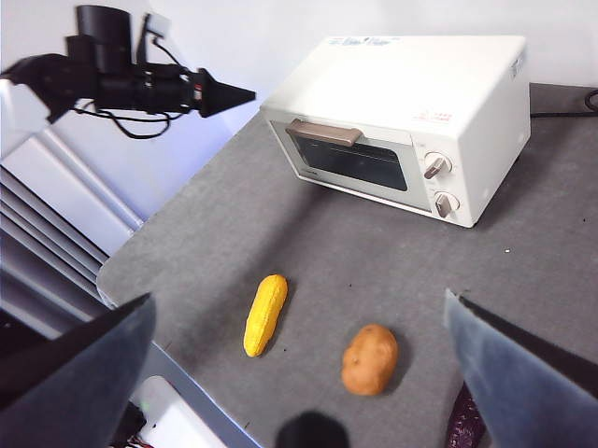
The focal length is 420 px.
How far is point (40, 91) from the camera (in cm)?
45.1
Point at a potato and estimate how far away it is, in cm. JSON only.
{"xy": [370, 357], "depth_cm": 51.4}
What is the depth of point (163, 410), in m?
0.636
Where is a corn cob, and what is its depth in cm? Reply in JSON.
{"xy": [271, 294], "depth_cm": 65.1}
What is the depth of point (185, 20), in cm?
136.0
